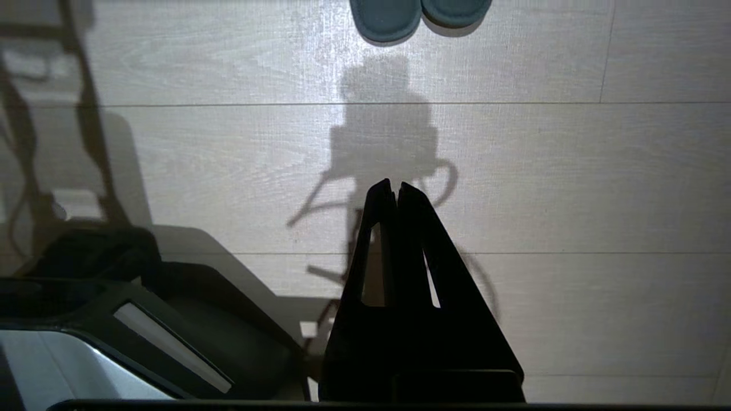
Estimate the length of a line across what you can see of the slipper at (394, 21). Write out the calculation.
True span ≈ 7.2 cm
Edges: (354, 21), (418, 21)
Apparent span = 418 - 354 = 64 px
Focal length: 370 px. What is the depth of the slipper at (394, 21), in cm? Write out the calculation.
Distance from the camera = focal length * true span / apparent span = 370 * 7.2 / 64 = 41.6 cm
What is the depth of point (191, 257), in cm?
50.2
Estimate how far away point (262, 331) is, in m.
0.524
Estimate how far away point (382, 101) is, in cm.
44.6
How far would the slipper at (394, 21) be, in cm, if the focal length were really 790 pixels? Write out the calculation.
Distance from the camera = focal length * true span / apparent span = 790 * 7.2 / 64 = 88.9 cm
